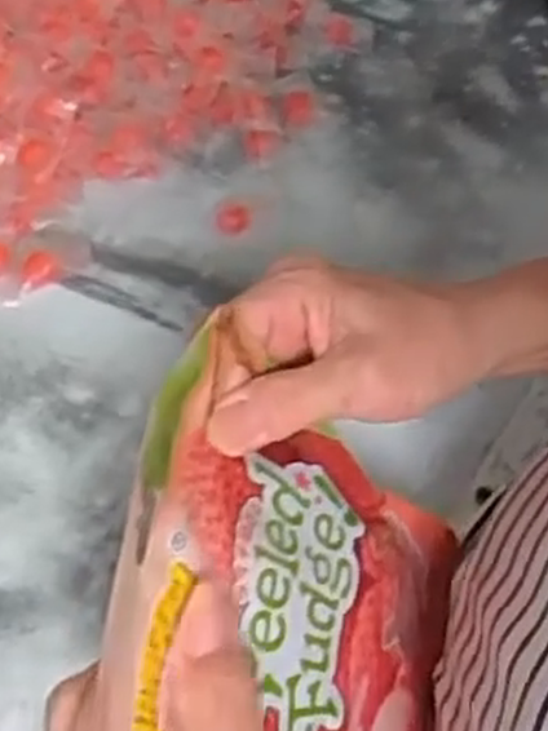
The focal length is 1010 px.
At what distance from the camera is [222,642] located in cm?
31.5

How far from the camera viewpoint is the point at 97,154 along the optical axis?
0.655 metres

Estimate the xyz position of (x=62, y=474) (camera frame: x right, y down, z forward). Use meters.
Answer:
(-0.112, 0.055, 0.568)

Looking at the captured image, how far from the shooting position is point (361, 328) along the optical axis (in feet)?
1.209

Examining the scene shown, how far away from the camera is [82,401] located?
583mm

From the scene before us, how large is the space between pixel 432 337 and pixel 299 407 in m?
0.056

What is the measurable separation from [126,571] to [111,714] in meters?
0.038

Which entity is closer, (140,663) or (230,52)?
(140,663)

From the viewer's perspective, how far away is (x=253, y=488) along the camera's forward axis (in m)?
0.364

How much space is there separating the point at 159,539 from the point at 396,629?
12.3 centimetres

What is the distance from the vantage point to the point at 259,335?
1.223ft

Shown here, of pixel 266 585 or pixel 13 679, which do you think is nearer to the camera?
pixel 266 585

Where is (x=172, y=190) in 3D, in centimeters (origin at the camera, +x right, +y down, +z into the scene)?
(-6.6, -11.5, 65.3)

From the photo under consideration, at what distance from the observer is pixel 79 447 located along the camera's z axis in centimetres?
57.2

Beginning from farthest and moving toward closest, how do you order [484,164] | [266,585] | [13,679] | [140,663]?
[484,164] > [13,679] > [266,585] > [140,663]

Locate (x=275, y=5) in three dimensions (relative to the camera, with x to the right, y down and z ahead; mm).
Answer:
(1, -269, 725)

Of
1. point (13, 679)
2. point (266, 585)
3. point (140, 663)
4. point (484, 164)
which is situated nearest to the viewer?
point (140, 663)

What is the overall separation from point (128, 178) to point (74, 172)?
0.035 m

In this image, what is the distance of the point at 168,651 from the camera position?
322 millimetres

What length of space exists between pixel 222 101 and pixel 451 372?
371 millimetres

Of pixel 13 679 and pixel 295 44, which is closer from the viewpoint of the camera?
pixel 13 679

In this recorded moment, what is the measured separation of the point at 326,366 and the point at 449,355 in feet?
0.155

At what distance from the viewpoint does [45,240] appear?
0.625 m
